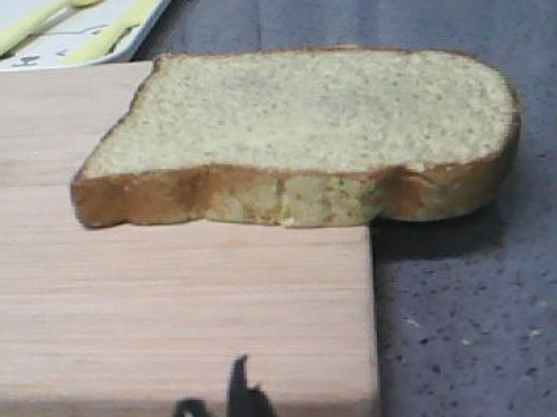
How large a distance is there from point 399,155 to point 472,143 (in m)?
0.02

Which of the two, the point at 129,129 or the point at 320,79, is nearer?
the point at 129,129

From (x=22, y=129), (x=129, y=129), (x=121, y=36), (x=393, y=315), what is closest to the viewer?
(x=393, y=315)

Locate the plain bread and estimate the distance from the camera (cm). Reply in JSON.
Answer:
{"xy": [301, 132], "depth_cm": 26.3}

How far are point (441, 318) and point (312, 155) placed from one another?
64 millimetres

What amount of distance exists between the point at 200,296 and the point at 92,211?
0.06 m

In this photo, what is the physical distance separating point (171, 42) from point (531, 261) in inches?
11.42

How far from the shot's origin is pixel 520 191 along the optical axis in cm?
28.4

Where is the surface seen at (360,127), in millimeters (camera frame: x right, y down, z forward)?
(27, -27, 263)

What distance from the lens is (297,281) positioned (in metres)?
0.22

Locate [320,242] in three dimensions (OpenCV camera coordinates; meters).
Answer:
(0.013, 0.011, 0.236)

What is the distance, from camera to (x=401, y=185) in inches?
9.39

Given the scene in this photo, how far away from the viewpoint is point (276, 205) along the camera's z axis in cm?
24.3

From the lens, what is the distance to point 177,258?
0.23 metres

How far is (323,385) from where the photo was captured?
183 millimetres

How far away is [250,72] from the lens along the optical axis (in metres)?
0.32

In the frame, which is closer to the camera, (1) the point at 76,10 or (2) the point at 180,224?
(2) the point at 180,224

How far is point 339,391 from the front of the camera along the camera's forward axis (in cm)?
18.2
